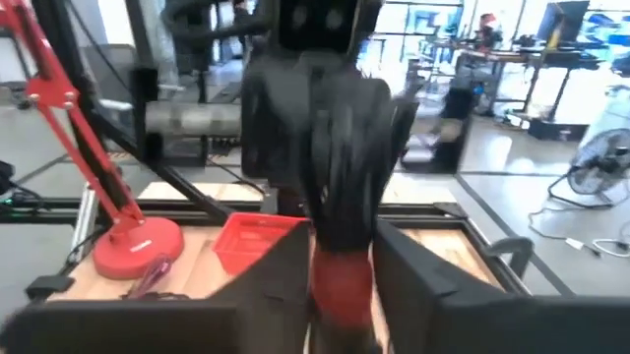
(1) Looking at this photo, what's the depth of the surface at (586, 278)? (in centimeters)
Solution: 175.5 cm.
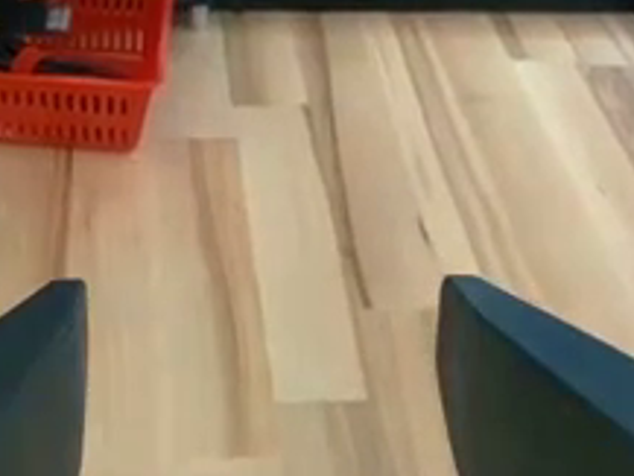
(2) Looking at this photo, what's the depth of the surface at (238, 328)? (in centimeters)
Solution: 44.4 cm.
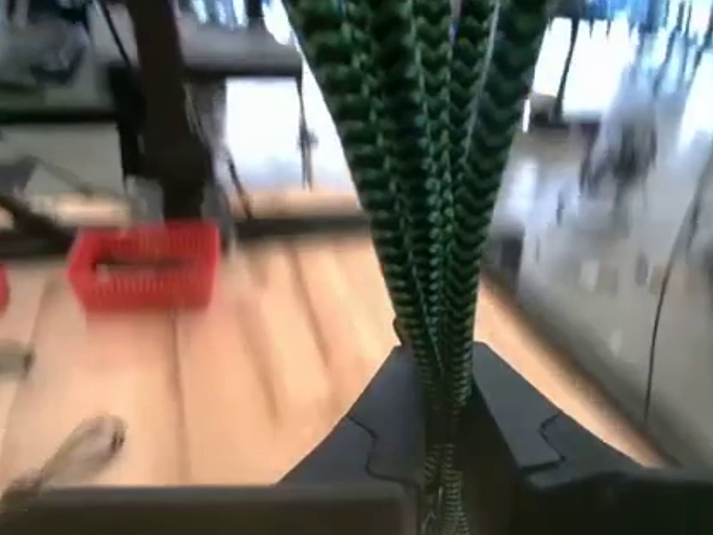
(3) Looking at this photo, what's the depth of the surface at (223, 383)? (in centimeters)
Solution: 52.6 cm.
